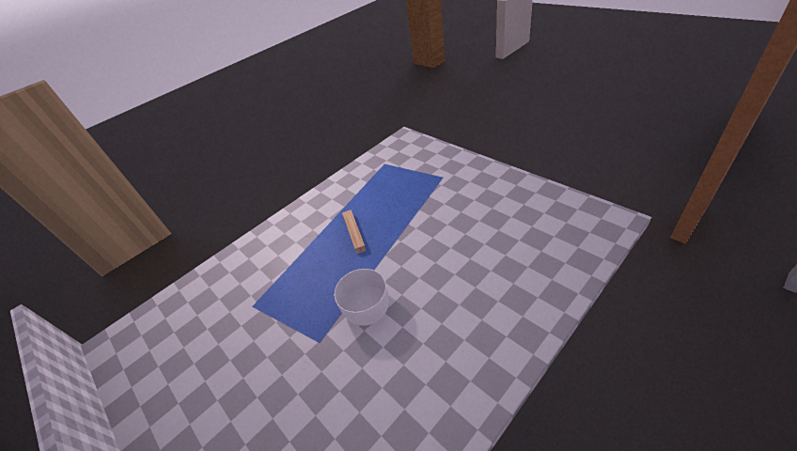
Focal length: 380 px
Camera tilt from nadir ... 46°
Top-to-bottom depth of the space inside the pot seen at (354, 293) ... 5.6 centimeters
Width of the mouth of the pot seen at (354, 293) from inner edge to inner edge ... 10.7 centimeters
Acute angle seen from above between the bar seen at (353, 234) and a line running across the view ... 71°
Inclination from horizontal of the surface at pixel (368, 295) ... 0°
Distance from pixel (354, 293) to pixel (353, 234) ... 17.3 centimeters
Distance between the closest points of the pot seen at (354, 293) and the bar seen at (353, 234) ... 10.4 centimeters
